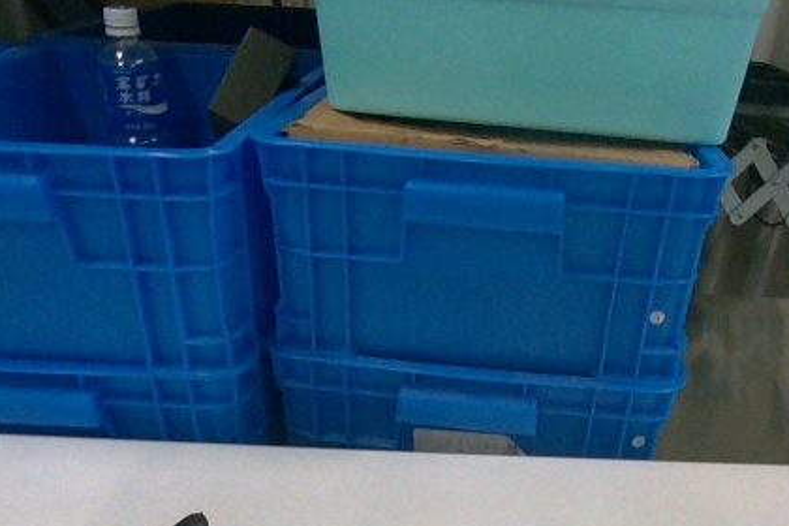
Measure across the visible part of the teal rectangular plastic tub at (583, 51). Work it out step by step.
True size: about 29.9 cm
Edge pixels: (320, 29), (749, 65)
Size in the image = sqrt((749 - 320)^2 + (65 - 29)^2) = 431 px
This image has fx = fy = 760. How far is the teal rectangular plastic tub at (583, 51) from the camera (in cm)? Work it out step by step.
Distance = focal length * true size / size in the image = 760 * 29.9 / 431 = 52.7 cm
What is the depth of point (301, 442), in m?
0.60
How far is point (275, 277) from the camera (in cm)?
55.4
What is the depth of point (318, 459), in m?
0.53
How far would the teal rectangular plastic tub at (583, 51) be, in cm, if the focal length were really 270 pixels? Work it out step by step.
Distance = focal length * true size / size in the image = 270 * 29.9 / 431 = 18.7 cm
